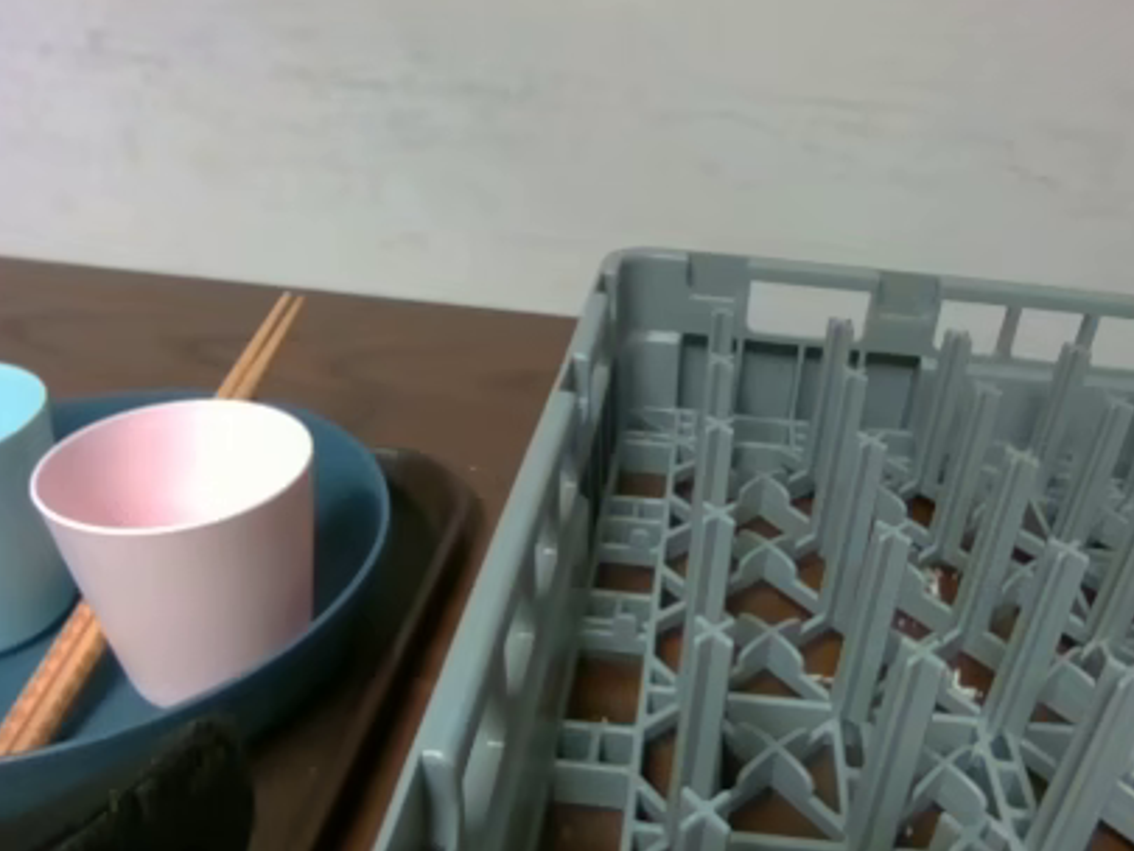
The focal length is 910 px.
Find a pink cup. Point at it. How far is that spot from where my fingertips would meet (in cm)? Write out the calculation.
Where the fingertips would meet: at (678, 794), depth ~ 9.5 cm
Pink cup: at (175, 494), depth ~ 30.6 cm
Forward = object depth - fingertip depth = 30.6 - 9.5 = 21.1 cm
Right of the fingertips ~ -17.1 cm
Down from the fingertips ~ -2.3 cm
Total distance = sqrt(forward**2 + right**2 + down**2) = sqrt(21.1**2 + (-17.1)**2 + (-2.3)**2) = 27.3 cm
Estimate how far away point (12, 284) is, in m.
0.593
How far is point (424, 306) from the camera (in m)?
0.621
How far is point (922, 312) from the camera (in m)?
0.448
